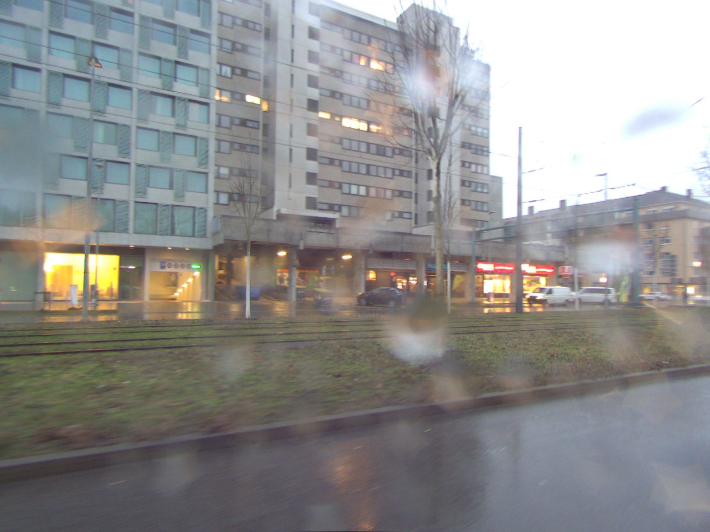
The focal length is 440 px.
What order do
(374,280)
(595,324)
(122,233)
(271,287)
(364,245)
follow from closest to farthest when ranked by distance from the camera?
(595,324), (122,233), (364,245), (271,287), (374,280)

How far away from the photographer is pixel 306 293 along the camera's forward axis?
46.2 meters

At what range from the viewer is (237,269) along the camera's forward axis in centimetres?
5668

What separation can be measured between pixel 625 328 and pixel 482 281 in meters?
46.0

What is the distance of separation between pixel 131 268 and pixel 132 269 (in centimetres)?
13

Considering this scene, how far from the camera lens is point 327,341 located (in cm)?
894

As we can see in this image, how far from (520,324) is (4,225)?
33.1 meters

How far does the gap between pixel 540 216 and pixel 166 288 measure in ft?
139

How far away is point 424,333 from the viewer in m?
10.8

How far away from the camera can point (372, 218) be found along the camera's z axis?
188ft

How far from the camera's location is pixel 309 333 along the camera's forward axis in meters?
10.7

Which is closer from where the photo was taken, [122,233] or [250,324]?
[250,324]

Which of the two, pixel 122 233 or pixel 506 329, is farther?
pixel 122 233

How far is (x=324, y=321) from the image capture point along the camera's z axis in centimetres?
1360

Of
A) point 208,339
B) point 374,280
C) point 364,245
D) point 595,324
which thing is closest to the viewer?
point 208,339

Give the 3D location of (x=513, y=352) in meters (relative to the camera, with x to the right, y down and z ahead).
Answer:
(2.94, 1.55, 8.17)

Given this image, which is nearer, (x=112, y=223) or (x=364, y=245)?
(x=112, y=223)

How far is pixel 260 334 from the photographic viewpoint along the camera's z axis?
10.2 meters

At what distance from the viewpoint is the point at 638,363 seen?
7480mm

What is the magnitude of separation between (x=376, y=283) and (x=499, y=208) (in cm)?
3930

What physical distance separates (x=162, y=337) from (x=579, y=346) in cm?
864

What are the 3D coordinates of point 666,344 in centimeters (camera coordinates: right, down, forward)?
(711, 173, 1012)

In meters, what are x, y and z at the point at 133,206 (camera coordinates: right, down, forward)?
(-17.75, -4.60, 34.69)
